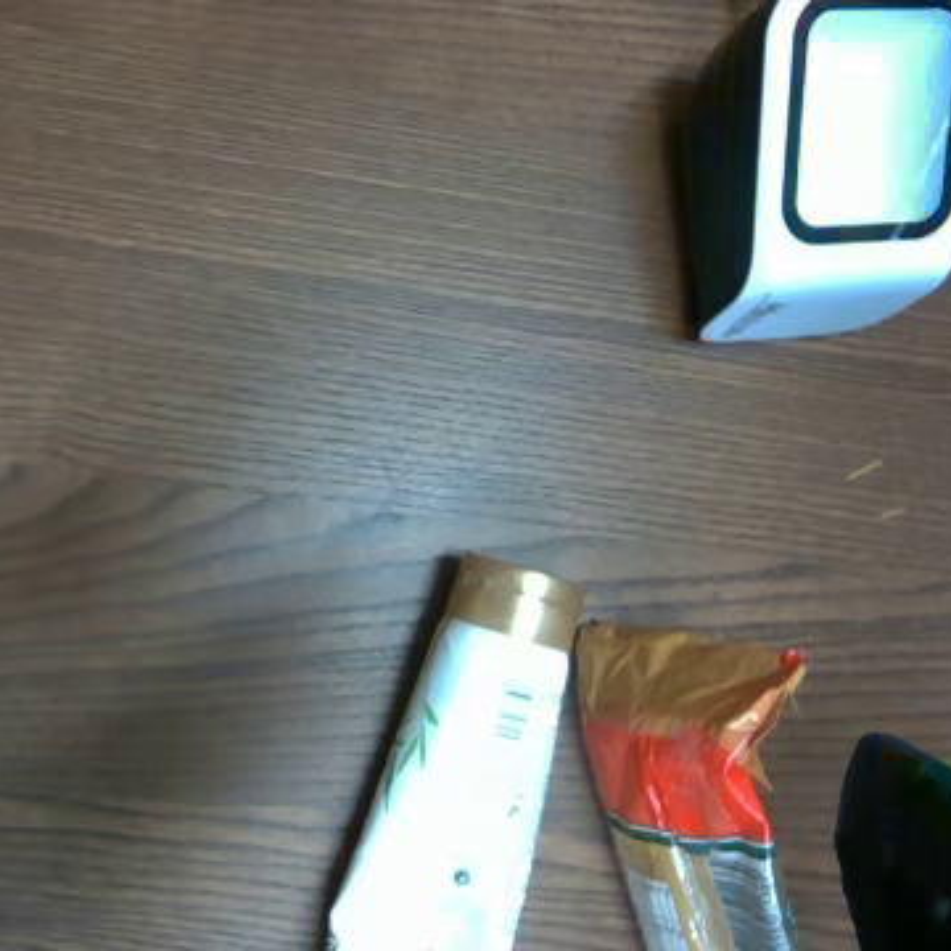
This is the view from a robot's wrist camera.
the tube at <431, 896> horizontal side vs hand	right
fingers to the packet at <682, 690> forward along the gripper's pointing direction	18.5 cm
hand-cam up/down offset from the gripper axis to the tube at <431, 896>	19.1 cm down
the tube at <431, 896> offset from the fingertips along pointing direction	13.4 cm
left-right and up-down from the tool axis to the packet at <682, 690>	11.5 cm right / 14.2 cm down
